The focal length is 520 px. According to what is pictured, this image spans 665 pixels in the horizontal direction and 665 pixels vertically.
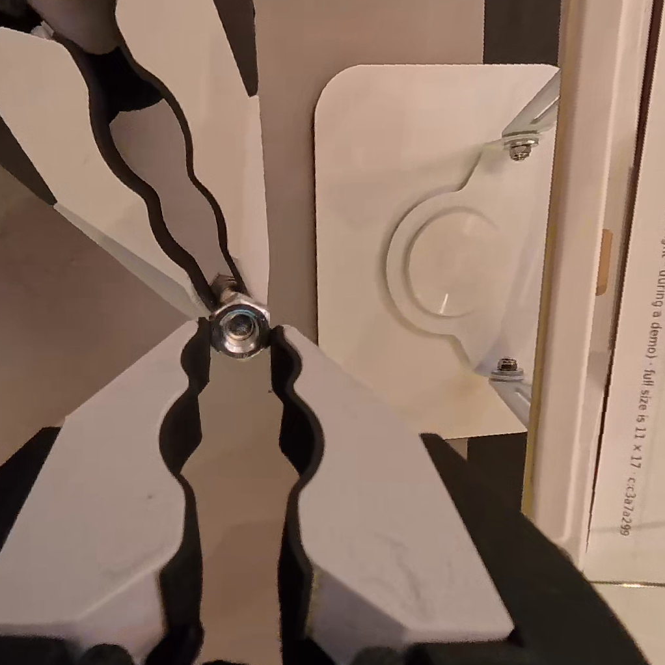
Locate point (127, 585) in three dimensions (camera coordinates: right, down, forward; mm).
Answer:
(-26, 33, 61)

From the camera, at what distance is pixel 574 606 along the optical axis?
0.070 m

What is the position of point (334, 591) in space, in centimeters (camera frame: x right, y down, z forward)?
(0.0, 3.4, 6.7)

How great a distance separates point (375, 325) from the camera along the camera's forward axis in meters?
0.341

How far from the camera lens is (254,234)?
0.160m

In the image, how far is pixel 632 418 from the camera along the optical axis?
17.9cm

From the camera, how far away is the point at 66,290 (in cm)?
28.6

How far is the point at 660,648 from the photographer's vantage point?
0.595ft

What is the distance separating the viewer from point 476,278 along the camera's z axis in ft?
1.146

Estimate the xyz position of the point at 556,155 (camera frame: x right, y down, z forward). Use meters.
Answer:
(0.066, -0.053, 0.182)

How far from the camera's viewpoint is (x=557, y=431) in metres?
0.175

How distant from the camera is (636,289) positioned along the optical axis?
0.176m
